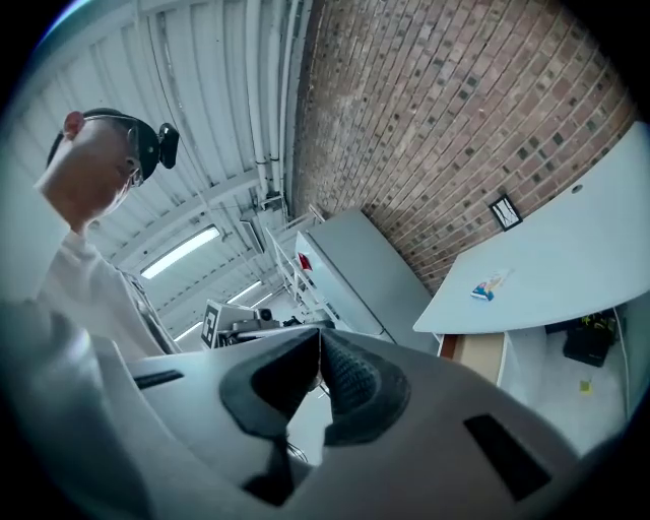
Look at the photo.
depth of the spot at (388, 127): 0.697 m
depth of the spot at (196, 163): 1.220 m
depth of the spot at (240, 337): 0.153 m
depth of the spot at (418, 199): 0.823 m
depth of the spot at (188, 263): 2.282 m
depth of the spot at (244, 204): 2.222 m
